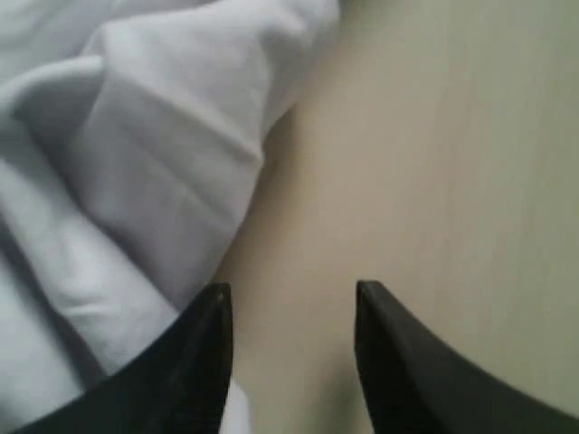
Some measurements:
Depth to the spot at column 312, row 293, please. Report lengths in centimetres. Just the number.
14
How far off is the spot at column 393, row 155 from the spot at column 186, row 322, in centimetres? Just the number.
8
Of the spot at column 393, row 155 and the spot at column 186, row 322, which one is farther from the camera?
spot at column 393, row 155
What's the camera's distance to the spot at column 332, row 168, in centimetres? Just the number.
14
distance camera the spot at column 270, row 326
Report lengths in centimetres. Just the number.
14
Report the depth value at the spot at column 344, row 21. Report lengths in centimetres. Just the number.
15
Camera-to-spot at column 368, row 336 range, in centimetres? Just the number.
10
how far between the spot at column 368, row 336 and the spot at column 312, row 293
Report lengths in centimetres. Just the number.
4
